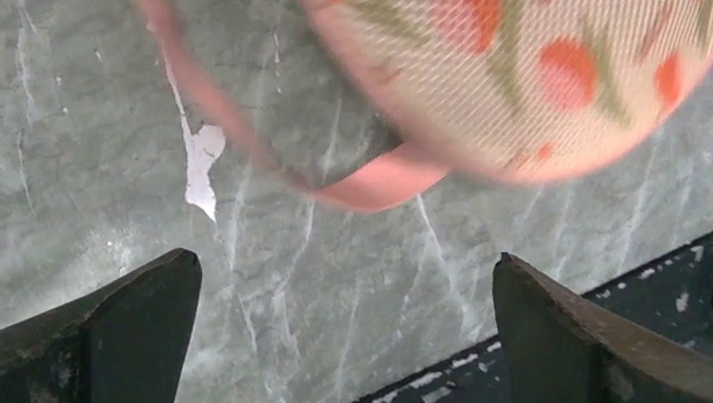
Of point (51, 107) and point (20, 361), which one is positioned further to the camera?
point (51, 107)

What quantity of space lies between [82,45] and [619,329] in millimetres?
164

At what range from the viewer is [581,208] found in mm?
282

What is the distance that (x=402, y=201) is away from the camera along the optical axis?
0.780 feet

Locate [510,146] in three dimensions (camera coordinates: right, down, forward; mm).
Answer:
(52, -19, 194)

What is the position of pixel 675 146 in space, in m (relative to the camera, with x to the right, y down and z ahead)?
(0.167, -0.029, 0.298)

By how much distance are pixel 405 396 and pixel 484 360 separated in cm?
4.4

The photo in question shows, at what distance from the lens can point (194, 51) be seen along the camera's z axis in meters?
0.19

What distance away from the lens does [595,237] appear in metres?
0.29

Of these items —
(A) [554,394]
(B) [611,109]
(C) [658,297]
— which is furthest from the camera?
(C) [658,297]

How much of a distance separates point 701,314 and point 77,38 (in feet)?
1.19

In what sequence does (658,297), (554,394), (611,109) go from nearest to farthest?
(554,394)
(611,109)
(658,297)

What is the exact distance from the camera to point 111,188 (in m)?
0.19

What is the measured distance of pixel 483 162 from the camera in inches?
7.65

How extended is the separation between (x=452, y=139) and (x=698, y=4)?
0.10 meters

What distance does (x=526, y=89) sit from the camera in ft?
0.61

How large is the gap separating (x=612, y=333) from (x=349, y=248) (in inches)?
5.88

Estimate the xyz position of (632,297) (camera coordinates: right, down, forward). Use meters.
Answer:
(0.152, 0.053, 0.317)

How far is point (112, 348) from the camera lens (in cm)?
10.1

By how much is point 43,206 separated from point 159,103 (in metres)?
0.05

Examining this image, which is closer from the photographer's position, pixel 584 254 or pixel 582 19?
pixel 582 19

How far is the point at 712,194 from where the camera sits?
0.32 metres
